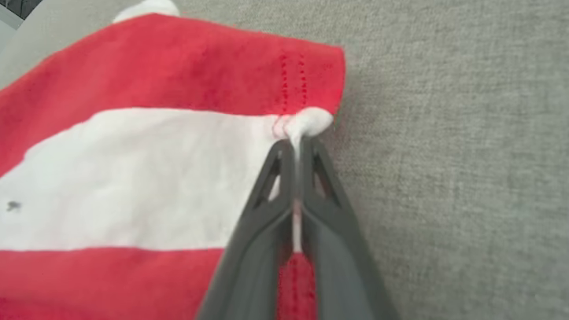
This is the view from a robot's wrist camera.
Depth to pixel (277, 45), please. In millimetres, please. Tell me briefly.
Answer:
The z-distance from the camera to pixel (277, 45) is 123 mm.
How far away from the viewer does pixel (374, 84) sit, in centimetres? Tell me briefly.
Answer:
From the lens, pixel (374, 84) is about 12.6 cm away.
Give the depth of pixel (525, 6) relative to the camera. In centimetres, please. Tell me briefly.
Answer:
In camera coordinates, pixel (525, 6) has a depth of 11.0 cm.
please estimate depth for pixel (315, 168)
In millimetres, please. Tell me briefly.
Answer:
Looking through the camera, pixel (315, 168) is about 95 mm away.
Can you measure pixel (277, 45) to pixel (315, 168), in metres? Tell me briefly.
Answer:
The actual distance between pixel (277, 45) and pixel (315, 168) is close to 0.049 m.
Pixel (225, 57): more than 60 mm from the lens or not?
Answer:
Yes.
